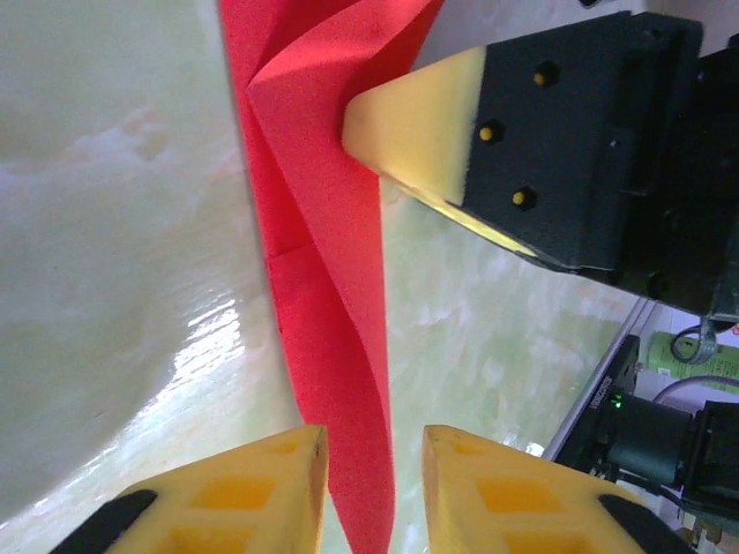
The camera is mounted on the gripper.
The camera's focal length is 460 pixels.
So is the point at 568,328 further from the camera than 180 mm, would you say?
A. Yes B. No
=> A. Yes
Is the distance from the camera to the point at 397,211 smaller than the distance from the camera to the red strip @ 323,231?
A. Yes B. No
=> B. No
what depth is the point at 455,529 at
A. 62 mm B. 111 mm
=> A. 62 mm
Verify: the point at 237,459 has smaller depth from the camera than the point at 737,351.
A. Yes B. No
=> A. Yes
Checking: how far is the point at 61,113 from my camera right now?
A. 135 mm B. 80 mm
=> B. 80 mm
does the point at 412,34 sit further than 200 mm away from the lens
A. Yes B. No
=> B. No
